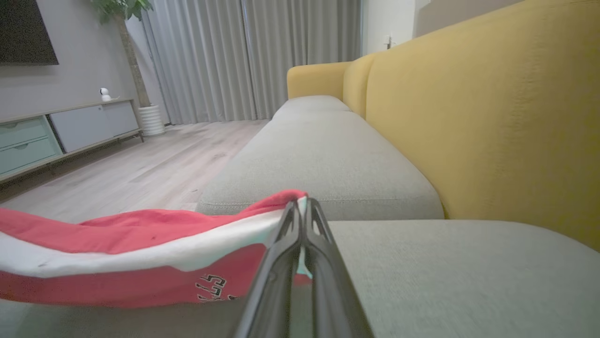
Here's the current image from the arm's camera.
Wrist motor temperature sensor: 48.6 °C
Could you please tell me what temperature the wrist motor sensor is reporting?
The wrist motor sensor is reporting 48.6 °C.
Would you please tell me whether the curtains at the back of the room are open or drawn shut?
Drawn shut
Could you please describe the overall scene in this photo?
This looks like a living room with a long sofa, a low cabinet, a potted plant and curtains along the far side. In the foreground, a gripper is at the edge of a piece of red and white fabric lying on the sofa seat.
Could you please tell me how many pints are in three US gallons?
24 US pints
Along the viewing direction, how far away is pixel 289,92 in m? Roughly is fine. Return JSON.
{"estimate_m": 2.6}
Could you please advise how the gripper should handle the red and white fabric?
Pinch it firmly by the edge and lift it slowly so that it doesn't slip or snag.
